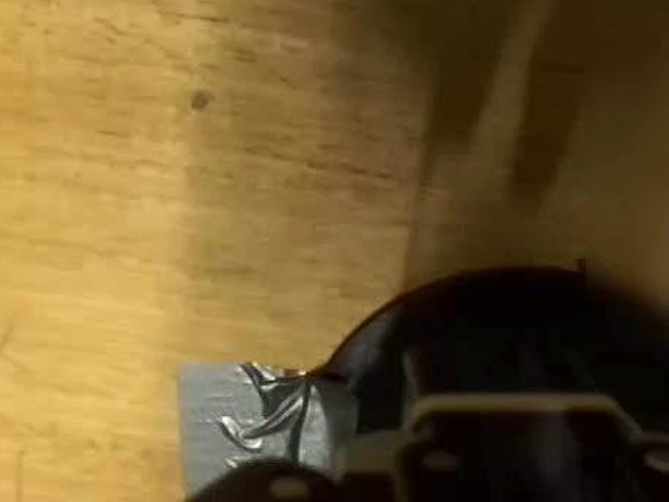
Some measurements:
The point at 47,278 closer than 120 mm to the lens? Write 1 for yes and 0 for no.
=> 0
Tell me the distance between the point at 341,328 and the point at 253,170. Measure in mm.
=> 44 mm
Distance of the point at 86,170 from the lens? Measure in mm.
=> 239 mm
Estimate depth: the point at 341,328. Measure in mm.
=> 252 mm
